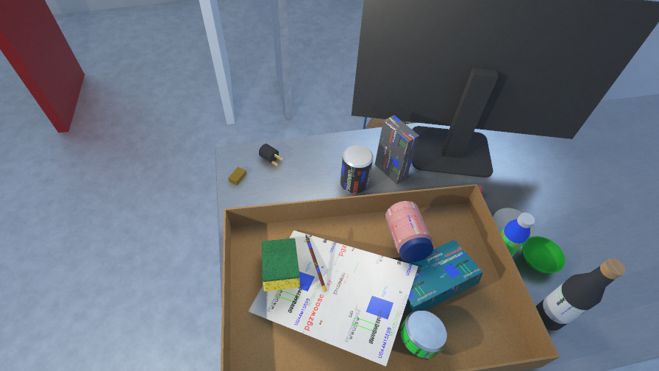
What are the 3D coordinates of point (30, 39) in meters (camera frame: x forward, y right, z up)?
(2.048, -1.561, 0.762)

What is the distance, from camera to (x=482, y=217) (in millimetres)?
931

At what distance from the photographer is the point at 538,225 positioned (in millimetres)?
973

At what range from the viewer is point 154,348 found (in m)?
1.595

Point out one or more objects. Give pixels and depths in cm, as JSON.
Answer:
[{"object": "bottle", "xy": [578, 294], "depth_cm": 70.5}, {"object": "pen", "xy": [315, 263], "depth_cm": 81.8}, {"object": "monitor", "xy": [492, 68], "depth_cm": 89.3}, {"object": "plug", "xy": [269, 154], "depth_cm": 103.8}]

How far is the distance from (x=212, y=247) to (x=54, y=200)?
88.9 cm

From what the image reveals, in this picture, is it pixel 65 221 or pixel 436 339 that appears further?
pixel 65 221

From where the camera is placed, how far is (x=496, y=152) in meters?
1.122

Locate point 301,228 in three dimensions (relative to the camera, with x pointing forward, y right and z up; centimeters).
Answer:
(93.7, -6.8, -10.3)

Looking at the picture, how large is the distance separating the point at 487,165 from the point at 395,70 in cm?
38.5

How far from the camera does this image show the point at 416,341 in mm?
718

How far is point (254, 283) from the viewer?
2.779 feet

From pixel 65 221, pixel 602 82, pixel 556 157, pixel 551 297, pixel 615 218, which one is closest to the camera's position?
pixel 551 297

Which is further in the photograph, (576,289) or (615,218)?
(615,218)

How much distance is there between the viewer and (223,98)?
7.390 ft

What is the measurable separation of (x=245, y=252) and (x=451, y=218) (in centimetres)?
50.4

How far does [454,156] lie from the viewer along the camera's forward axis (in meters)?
1.087

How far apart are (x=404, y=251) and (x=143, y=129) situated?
6.800 ft
